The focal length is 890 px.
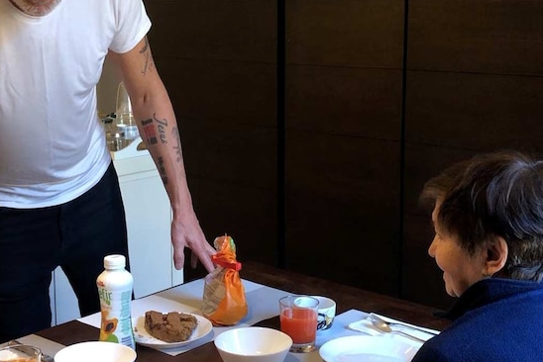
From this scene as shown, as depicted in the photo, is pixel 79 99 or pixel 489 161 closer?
pixel 489 161

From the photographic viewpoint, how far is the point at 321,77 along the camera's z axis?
3739 millimetres

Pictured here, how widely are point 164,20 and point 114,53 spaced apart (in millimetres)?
2141

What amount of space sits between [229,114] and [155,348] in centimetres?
253

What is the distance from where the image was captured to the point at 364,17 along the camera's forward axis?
3.56 meters

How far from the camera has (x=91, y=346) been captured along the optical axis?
1495 mm

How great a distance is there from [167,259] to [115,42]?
1.19 meters

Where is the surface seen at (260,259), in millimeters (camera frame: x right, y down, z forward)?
(-53, 363, 4098)

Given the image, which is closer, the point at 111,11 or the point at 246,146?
the point at 111,11

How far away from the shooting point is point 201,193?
4252mm

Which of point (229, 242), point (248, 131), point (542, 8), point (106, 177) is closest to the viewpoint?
point (229, 242)

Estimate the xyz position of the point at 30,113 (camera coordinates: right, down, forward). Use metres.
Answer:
(-0.53, -0.15, 1.90)

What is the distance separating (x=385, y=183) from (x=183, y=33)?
1241 mm

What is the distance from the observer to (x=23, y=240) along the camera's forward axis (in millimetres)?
1981

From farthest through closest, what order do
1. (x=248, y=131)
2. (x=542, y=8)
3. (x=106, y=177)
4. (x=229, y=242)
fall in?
(x=248, y=131) > (x=542, y=8) > (x=106, y=177) > (x=229, y=242)

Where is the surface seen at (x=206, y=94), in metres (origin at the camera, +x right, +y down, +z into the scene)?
(-0.30, -0.40, 4.11)

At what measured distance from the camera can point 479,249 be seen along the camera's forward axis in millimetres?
1269

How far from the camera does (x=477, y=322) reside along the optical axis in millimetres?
1150

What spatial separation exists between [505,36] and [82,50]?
5.87 feet

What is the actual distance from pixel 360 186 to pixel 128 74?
68.2 inches

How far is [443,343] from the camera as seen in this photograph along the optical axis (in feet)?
3.71

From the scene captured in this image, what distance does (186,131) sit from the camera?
4.23m

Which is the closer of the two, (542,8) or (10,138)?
(10,138)
